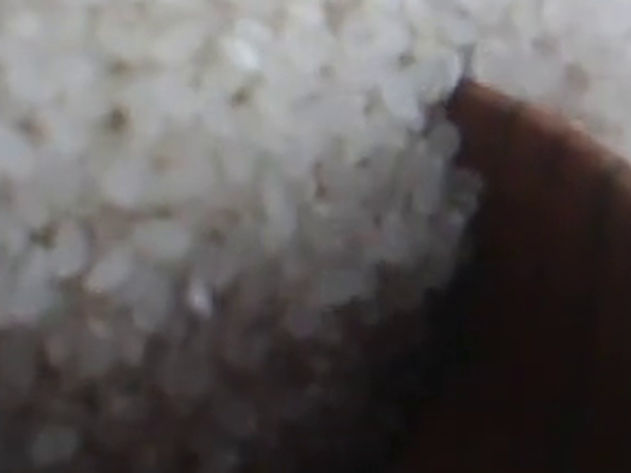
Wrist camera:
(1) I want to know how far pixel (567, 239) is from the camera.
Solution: The camera is 10.2 centimetres from pixel (567, 239).
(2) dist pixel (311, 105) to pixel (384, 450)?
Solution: ~3.7 centimetres
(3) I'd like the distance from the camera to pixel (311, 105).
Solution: Maybe 10.0 centimetres.
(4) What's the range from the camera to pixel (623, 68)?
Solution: Close to 11.6 centimetres.
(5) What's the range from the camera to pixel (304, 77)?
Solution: Maybe 10.0 centimetres.
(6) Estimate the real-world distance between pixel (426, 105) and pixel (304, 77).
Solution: It comes to 1.4 centimetres.
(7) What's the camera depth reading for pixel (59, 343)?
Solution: Maybe 9.3 centimetres.
